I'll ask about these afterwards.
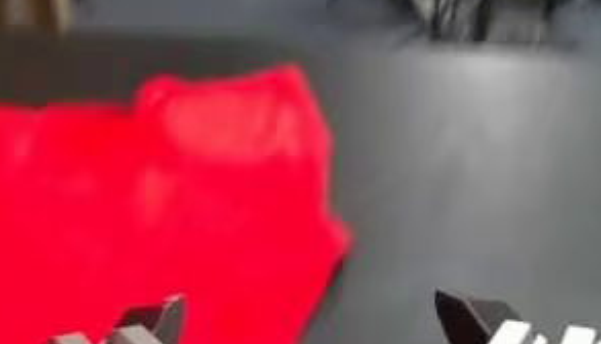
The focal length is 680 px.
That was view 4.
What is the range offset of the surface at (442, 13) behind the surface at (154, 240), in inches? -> 76 inches behind.
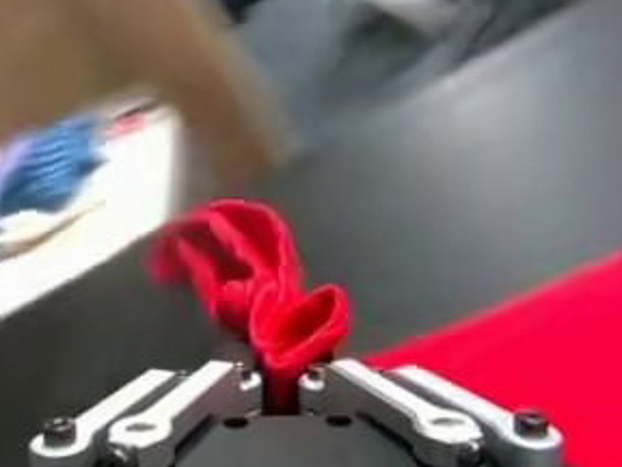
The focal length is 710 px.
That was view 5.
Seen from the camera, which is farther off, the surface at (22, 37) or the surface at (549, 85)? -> The surface at (22, 37) is further.
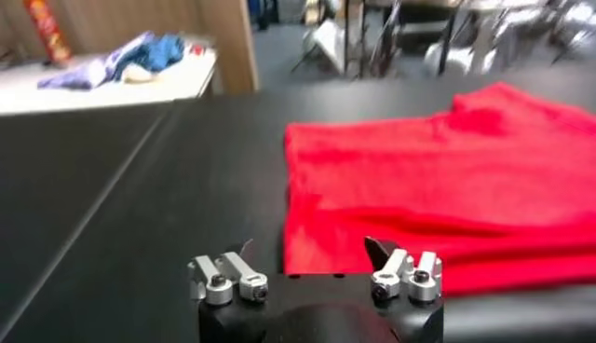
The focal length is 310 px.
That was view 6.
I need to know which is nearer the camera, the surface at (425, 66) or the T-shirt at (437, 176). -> The T-shirt at (437, 176), it seems.
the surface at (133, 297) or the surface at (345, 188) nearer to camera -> The surface at (133, 297) is closest.
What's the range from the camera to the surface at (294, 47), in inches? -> About 166 inches.
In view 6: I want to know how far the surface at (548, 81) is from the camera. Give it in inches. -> It's about 26 inches away.
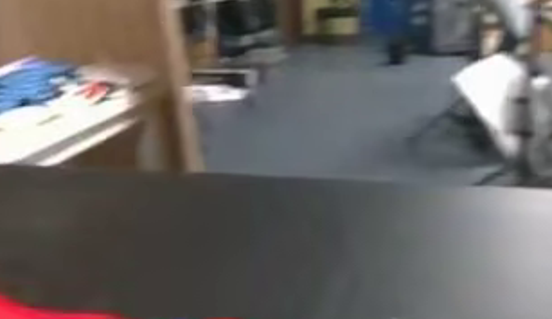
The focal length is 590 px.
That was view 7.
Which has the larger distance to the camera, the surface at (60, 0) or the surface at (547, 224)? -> It would be the surface at (60, 0).
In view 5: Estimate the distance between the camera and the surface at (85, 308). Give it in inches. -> Roughly 23 inches.
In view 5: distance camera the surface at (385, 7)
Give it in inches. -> Roughly 126 inches.
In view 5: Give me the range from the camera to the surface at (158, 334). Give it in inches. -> 19 inches or so.
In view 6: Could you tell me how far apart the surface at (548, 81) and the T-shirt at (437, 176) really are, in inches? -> Straight line: 19 inches.
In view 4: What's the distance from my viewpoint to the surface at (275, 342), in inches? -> 13 inches from the camera.
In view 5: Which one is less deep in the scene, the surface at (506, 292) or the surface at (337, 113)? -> It's the surface at (506, 292).
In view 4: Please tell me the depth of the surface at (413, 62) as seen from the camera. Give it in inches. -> It's 26 inches away.
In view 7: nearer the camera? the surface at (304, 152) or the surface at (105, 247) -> the surface at (105, 247)
